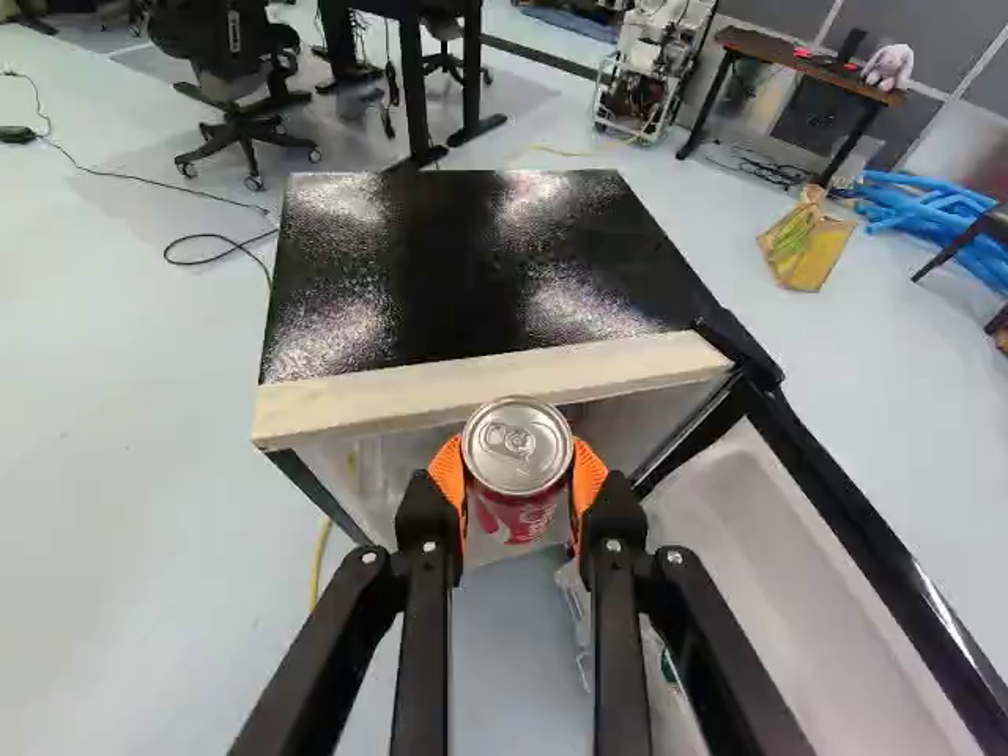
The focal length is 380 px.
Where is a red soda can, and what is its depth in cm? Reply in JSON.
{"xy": [515, 440], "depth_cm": 18.6}
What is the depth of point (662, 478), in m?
0.571
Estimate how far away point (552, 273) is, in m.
0.432
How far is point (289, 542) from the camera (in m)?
0.945
